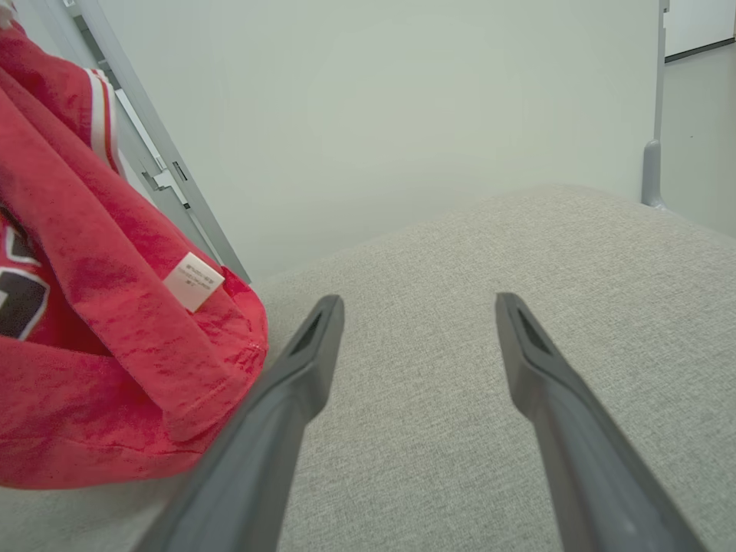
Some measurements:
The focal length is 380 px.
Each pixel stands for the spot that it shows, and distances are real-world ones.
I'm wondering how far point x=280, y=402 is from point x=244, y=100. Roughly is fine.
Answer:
roughly 68 cm
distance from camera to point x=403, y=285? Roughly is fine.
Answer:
I'd estimate 36 cm.
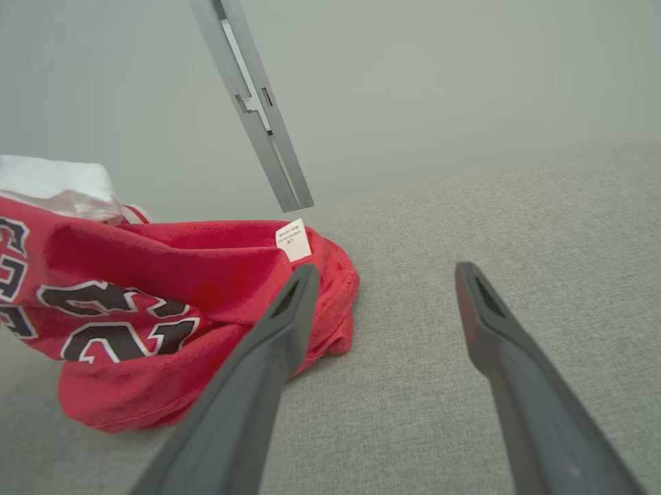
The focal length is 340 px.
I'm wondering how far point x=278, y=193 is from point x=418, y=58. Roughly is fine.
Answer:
roughly 40 cm
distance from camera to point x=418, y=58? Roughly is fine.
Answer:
I'd estimate 60 cm.
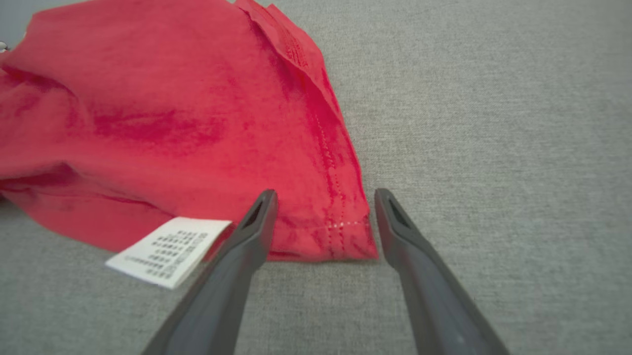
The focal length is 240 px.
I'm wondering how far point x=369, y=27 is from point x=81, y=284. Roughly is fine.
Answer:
roughly 24 cm
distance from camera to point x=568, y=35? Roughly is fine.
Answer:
I'd estimate 16 cm.
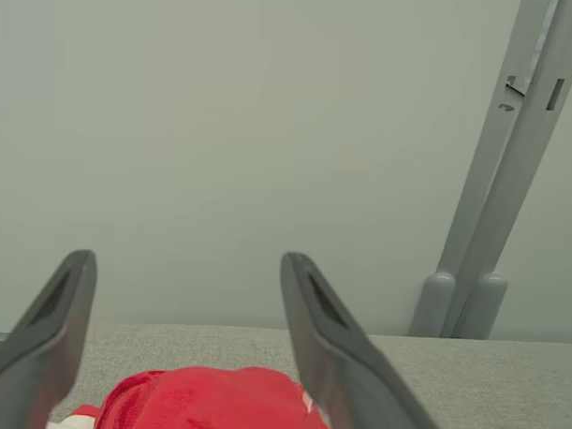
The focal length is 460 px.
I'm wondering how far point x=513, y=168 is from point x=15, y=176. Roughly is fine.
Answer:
roughly 61 cm
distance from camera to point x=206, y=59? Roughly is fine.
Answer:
I'd estimate 50 cm.
